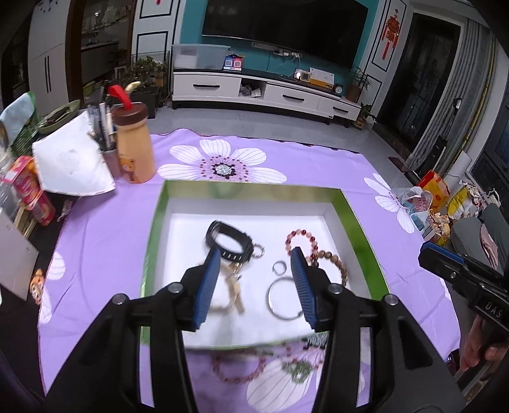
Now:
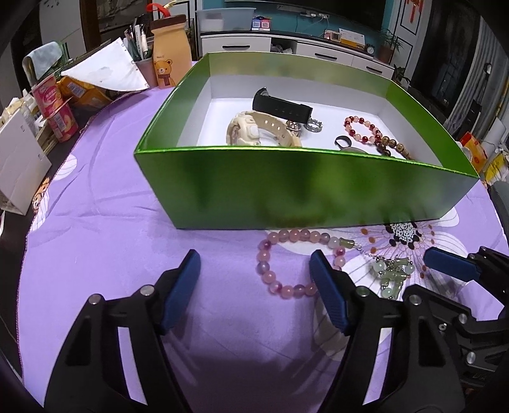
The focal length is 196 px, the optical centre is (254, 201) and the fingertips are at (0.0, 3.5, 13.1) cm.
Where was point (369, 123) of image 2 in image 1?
[310, 234]
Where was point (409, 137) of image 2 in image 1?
[344, 245]
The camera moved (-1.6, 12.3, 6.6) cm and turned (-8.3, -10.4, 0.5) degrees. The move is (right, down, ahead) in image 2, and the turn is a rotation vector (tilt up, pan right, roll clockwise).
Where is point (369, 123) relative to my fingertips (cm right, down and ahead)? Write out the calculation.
Match in image 1: (310, 234)
Lens distortion: too large to triangulate
Depth: about 23.0 cm
Right of the camera: about 16.6 cm
Down from the camera: about -11.2 cm
From the fingertips = (right, down, depth) - fingertips = (16.6, -11.2, 23.0) - (0.0, 3.5, 13.1) = (16.6, -14.7, 9.9) cm
Between the fingers? no
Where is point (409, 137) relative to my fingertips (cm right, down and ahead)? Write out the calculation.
Match in image 1: (344, 245)
Lens distortion: too large to triangulate
Depth: about 19.5 cm
Right of the camera: about 21.3 cm
Down from the camera: about -8.7 cm
From the fingertips = (right, down, depth) - fingertips = (21.3, -8.7, 19.5) - (0.0, 3.5, 13.1) = (21.3, -12.2, 6.4) cm
Between the fingers? no
